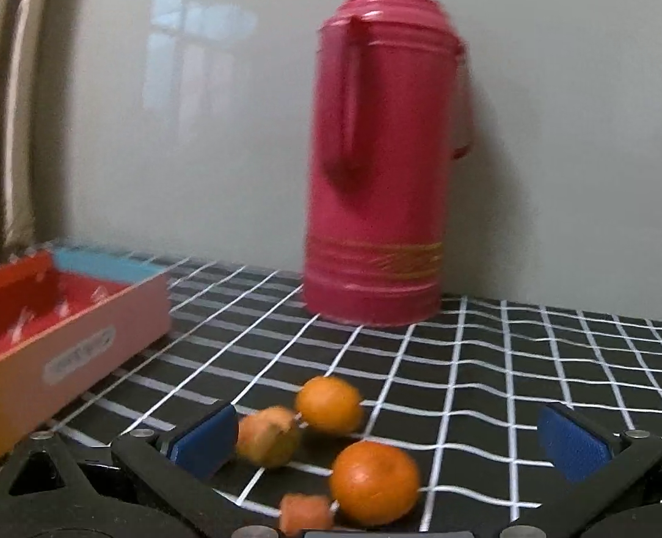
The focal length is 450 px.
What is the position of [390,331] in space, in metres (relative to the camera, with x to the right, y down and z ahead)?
(0.056, 0.059, 0.421)

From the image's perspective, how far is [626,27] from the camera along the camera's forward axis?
0.41 metres

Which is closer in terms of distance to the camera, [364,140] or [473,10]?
[364,140]

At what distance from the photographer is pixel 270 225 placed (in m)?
0.61

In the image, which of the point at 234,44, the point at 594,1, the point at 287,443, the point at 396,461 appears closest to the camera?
the point at 396,461

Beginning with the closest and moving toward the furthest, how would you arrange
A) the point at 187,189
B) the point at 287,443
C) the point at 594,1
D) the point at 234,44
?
the point at 287,443
the point at 594,1
the point at 234,44
the point at 187,189

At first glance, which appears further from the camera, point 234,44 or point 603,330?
point 234,44

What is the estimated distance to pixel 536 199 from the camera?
496 mm

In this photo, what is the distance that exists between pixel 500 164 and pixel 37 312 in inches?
21.38

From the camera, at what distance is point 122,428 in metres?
0.26

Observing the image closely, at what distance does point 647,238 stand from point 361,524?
0.49 m

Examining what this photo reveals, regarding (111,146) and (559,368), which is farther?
(111,146)

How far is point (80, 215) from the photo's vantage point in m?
0.73

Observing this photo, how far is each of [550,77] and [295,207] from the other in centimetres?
36.1

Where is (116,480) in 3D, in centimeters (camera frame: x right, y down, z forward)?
(-4.5, 4.1, 7.7)

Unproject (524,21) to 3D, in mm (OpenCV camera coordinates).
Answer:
(221, -304, 453)

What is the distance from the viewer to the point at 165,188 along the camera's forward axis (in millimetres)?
655

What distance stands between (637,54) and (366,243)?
0.41 metres

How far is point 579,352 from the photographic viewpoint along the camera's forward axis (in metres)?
0.38

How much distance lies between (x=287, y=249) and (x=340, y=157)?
25.2cm

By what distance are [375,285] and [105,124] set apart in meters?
0.55

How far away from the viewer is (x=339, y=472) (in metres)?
0.20

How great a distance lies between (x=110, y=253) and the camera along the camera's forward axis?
25.26 inches
